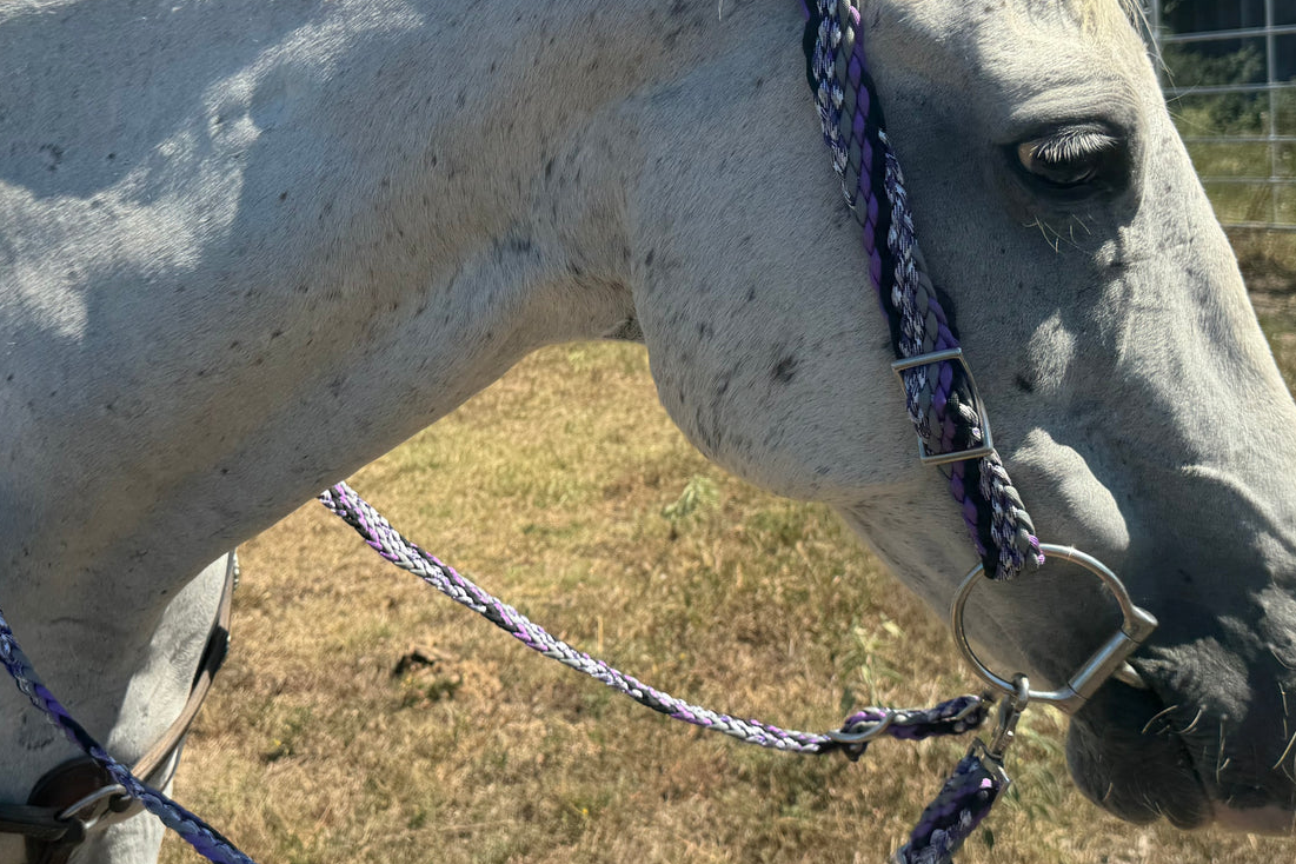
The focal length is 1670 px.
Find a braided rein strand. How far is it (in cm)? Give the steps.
Location: (625, 682)
Endpoints: (319, 498), (966, 733)
Apparent size = sqrt((966 - 319)**2 + (733 - 498)**2) = 688 px
Physical size ~ 44.2 cm
Depth = focal length * physical size / apparent size = 1670 * 44.2 / 688 = 107.3 cm
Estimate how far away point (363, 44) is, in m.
0.859
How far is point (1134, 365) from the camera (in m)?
0.812
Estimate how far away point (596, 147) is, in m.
0.861
